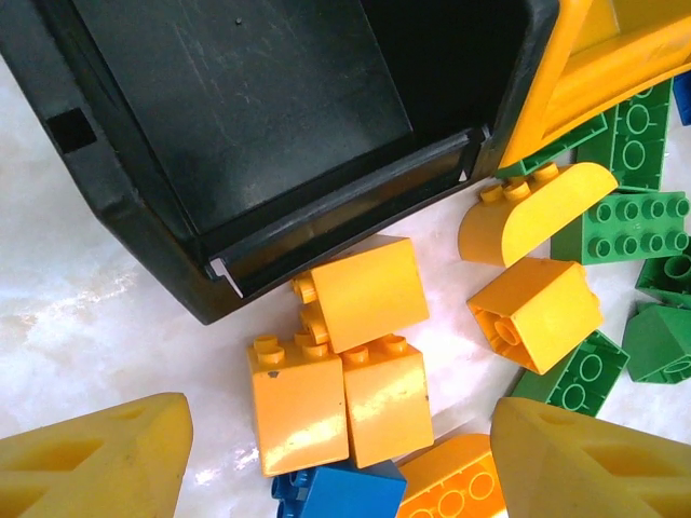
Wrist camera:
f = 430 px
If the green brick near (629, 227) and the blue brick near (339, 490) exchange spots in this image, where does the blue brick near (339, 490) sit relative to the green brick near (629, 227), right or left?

Right

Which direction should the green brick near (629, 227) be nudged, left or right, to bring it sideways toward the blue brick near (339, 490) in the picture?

Left

